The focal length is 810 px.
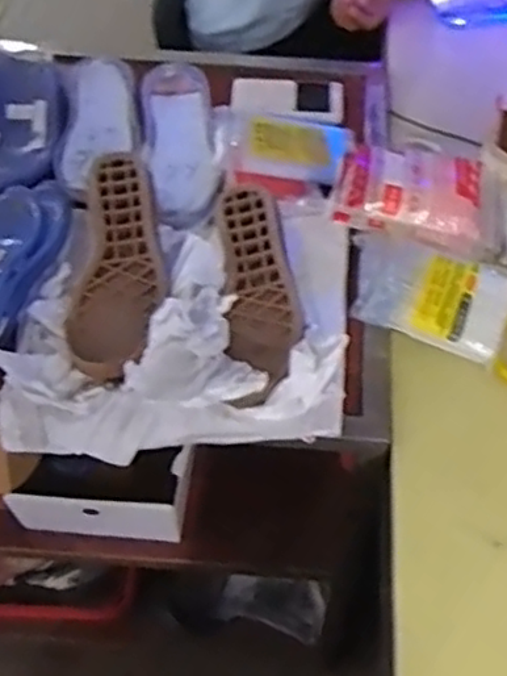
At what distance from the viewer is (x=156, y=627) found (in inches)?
49.70

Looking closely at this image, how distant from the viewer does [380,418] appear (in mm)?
754

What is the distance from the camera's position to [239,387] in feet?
2.271

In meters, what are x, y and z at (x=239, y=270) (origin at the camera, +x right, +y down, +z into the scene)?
(-0.014, -0.068, 0.835)

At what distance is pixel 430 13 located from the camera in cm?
117.4

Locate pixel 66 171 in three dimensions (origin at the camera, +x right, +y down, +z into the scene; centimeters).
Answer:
(-21.3, -18.9, 94.6)

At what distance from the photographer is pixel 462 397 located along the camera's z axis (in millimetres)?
774

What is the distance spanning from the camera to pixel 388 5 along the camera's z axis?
117.0 cm

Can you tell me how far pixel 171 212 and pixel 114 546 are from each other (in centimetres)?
42.5

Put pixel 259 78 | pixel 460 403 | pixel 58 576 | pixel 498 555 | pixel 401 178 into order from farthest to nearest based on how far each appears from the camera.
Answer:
pixel 58 576, pixel 259 78, pixel 401 178, pixel 460 403, pixel 498 555

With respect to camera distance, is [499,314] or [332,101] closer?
[499,314]

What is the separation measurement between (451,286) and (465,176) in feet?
0.487

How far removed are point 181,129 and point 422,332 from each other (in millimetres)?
398

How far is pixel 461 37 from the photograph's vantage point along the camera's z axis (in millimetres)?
1161

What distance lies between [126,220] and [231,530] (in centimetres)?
40.4

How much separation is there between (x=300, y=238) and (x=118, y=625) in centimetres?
71.4

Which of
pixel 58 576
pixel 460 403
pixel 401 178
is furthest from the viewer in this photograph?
pixel 58 576

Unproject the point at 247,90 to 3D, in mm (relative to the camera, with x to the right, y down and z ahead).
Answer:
(-7, -310, 1044)

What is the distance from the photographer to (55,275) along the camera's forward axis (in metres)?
0.850

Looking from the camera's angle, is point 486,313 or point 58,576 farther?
point 58,576

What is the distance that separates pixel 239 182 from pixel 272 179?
45 millimetres

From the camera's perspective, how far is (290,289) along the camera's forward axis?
0.814 meters

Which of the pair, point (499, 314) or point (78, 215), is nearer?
point (499, 314)
